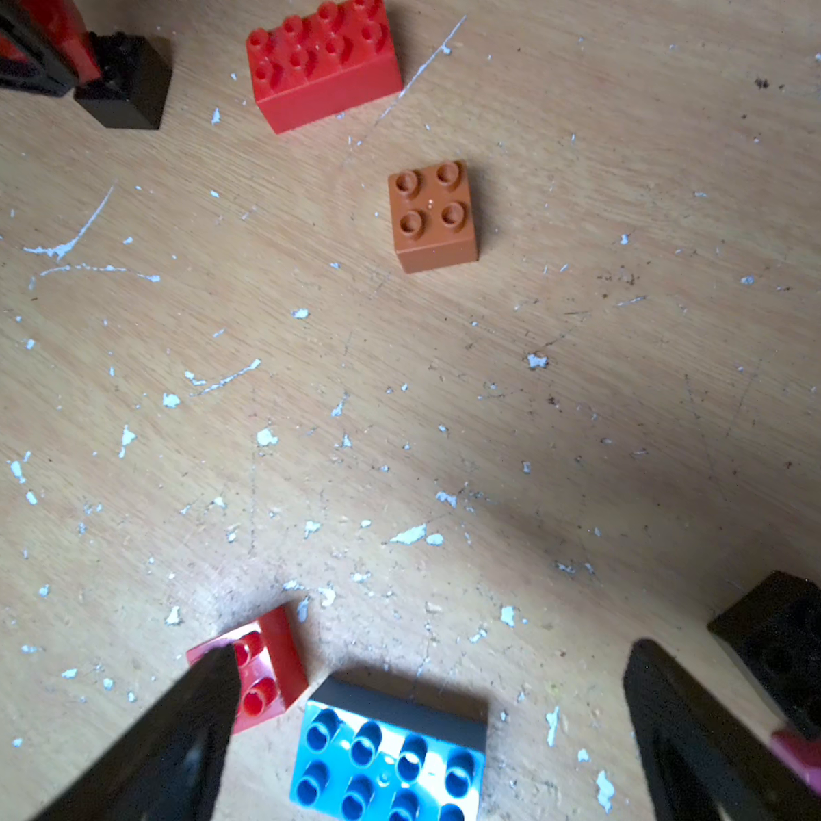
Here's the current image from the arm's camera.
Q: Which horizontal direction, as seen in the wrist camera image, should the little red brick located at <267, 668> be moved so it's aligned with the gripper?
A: right
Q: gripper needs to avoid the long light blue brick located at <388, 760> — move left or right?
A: right
